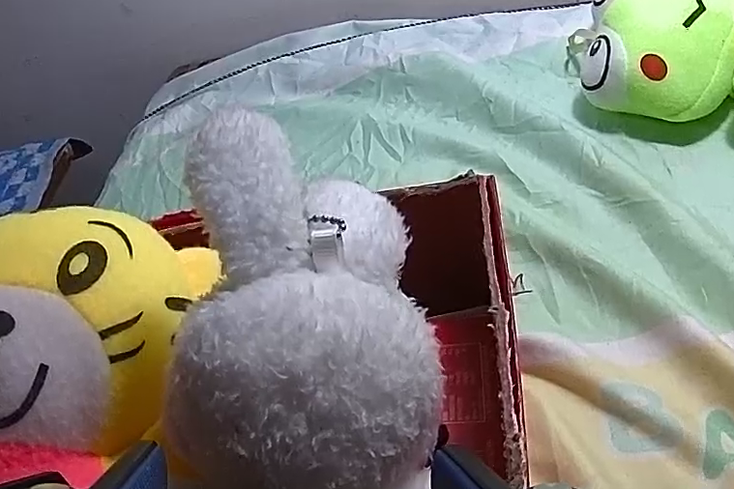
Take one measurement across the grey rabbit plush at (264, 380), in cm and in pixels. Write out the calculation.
Real size ~ 7.3 cm
Opposite edges: (168, 378), (443, 386)
Size in the image = sqrt((443 - 168)**2 + (386 - 378)**2) = 275 px
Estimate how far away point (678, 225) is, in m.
0.37
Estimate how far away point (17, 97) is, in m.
0.77
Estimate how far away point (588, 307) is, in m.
0.37
